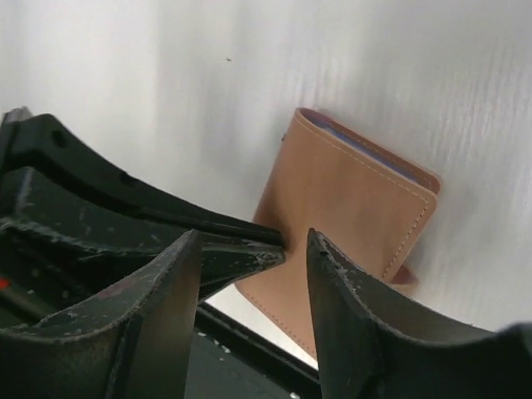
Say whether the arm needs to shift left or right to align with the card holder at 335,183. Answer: right
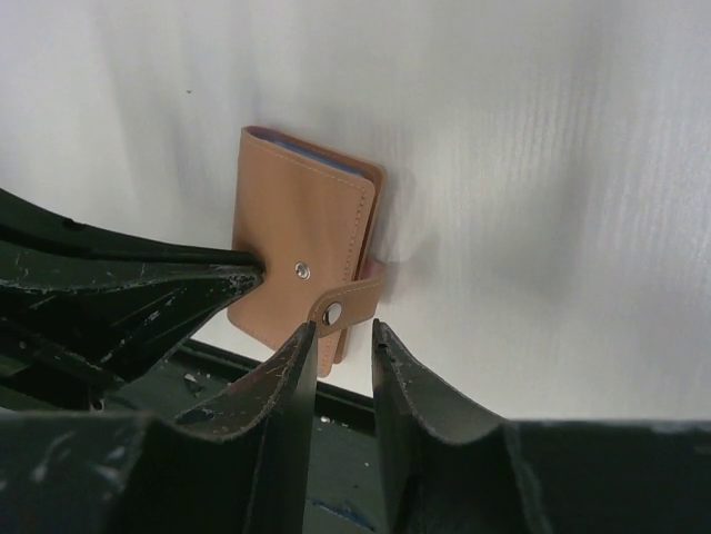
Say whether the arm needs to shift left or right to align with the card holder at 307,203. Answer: left
